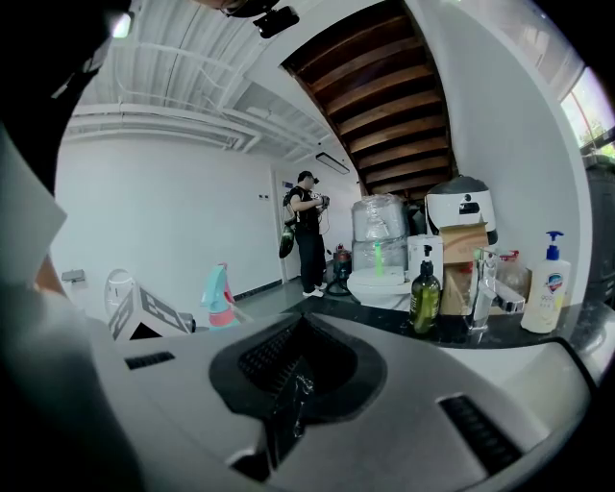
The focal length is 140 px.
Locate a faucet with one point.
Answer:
(486, 280)

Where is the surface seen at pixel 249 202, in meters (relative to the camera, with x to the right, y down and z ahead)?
(-0.871, -0.611, 2.040)

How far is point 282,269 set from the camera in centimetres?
240.6

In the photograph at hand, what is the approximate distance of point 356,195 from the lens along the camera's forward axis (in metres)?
4.87

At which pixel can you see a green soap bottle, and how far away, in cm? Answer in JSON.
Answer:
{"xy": [423, 292], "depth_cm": 22.4}

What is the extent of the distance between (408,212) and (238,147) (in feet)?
8.48

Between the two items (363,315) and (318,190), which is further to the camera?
(318,190)

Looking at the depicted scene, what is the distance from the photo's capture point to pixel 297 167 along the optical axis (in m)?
2.81

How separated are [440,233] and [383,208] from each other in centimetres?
56.3

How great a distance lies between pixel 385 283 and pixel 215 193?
2.11m

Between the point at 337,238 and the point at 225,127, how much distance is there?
3.29 metres

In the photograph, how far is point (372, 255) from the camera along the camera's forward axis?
4.173 feet

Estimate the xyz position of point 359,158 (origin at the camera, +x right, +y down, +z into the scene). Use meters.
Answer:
(0.716, -1.170, 1.767)

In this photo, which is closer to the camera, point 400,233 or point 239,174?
point 400,233

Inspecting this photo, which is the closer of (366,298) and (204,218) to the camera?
(366,298)

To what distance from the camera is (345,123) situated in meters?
1.37

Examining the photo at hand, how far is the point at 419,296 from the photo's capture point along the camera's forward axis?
8.97 inches

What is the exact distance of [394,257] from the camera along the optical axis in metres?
1.16

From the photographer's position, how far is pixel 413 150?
132.0 centimetres
